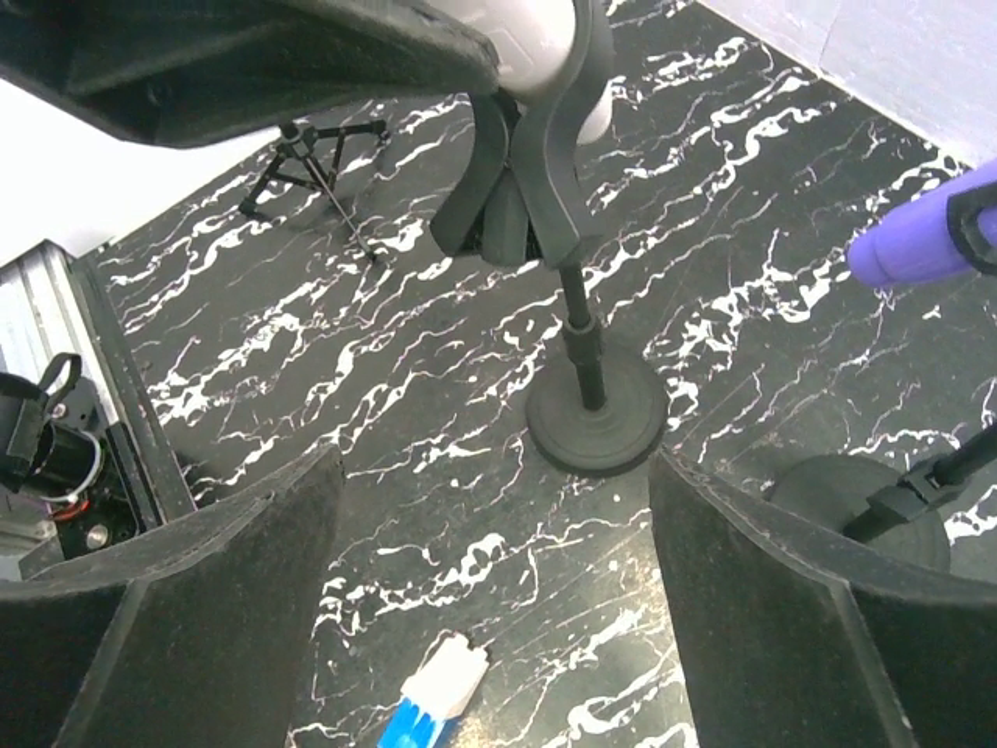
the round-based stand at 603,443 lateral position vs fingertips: 8.1 cm to the right.
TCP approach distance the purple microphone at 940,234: 8.4 cm.
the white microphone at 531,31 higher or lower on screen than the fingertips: Higher.
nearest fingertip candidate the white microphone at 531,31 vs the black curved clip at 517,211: The black curved clip.
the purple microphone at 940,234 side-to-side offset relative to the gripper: 14.6 cm to the right.
